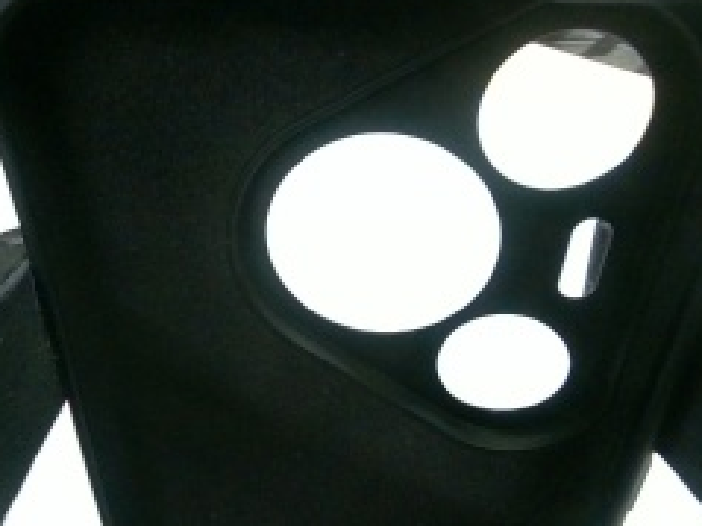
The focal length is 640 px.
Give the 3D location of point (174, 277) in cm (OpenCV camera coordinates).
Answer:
(-2.2, 0.2, 7.7)

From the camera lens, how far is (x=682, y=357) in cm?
8.3

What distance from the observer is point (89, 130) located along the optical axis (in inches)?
2.68

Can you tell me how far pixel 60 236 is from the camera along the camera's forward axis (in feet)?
0.241

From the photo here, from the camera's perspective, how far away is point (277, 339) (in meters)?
0.081

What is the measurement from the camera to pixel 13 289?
0.074m

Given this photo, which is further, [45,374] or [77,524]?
[77,524]

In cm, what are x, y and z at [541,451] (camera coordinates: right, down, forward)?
(2.5, 2.5, 8.9)

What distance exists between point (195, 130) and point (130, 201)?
12 millimetres

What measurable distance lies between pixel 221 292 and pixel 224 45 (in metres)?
0.029

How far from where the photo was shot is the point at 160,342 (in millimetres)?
81

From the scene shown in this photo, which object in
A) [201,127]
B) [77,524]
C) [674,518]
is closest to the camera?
[201,127]

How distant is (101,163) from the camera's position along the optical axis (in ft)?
0.229

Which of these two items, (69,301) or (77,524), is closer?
(69,301)

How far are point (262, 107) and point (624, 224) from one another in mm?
43

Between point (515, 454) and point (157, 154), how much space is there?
0.061 metres

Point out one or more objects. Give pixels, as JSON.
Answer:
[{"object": "black phone case", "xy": [368, 312]}]

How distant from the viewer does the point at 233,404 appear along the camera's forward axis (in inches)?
3.37
